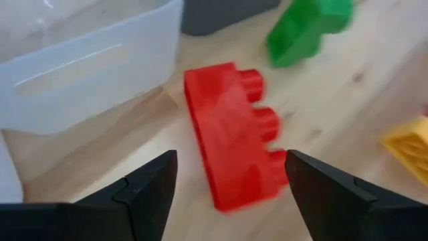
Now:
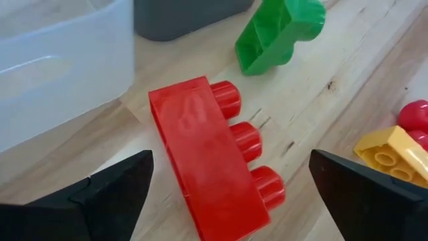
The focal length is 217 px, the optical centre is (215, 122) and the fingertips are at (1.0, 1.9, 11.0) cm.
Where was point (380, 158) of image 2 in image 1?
[407, 148]
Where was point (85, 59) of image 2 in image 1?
[142, 49]
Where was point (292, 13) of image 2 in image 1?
[320, 6]
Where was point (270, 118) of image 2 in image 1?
[297, 107]
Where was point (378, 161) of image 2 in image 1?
[404, 151]
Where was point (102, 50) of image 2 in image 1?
[156, 42]
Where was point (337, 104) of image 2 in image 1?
[365, 96]
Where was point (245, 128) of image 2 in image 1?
[266, 112]
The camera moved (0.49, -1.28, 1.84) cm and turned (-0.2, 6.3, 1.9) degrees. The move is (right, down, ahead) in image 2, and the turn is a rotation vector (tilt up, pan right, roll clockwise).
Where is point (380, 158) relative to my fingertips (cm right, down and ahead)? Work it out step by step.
Match in image 1: (407, 148)
Lens distortion: small
Corrected for the turn = (407, 148) rotated by (0.2, -6.3, -1.9) degrees = (369, 140)
Parallax in y = 140 - 158 = -18 px
Pixels from centre = 140 - 122 = 18 px
Depth = (focal length * move down - pixels from centre * move ahead) / parallax = (217 * (-1.28) - 18 * 1.84) / (-18) = (-277.76 - 33.12) / (-18) = -310.88 / (-18) = 17.3 cm
Right of the camera ≈ 13.4 cm
Down from the camera ≈ 2.9 cm
From the fingertips = (right, down, depth) - fingertips = (13.4, 2.9, 17.3) - (1.0, 1.9, 11.0) = (12.4, 1.0, 6.3) cm
Would closing now pinch that exact spot? no
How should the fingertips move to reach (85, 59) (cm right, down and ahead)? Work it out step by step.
Match in image 1: (142, 49)
Lens distortion: small
Corrected for the turn = (142, 49) rotated by (0.2, -6.3, -1.9) degrees = (112, 48)
Parallax in x = 112 - 85 = 27 px
Pixels from centre = 112 - 215 = -103 px
Depth = (focal length * move right - pixels from centre * move ahead) / parallax = (217 * 0.49 - (-103) * 1.84) / 27 = (106.33 - (-189.52)) / 27 = 295.85 / 27 = 11.0 cm
Right of the camera = (x - centre x) * depth / focal length = (85 - 215) * 11.0 / 217 = -6.6 cm
Down from the camera = (y - centre y) * depth / focal length = (59 - 122) * 11.0 / 217 = -3.2 cm
From the fingertips = (right, down, depth) - fingertips = (-6.6, -3.2, 11.0) - (1.0, 1.9, 11.0) = (-7.6, -5.1, 0.0) cm
Would closing now pinch that exact spot? no
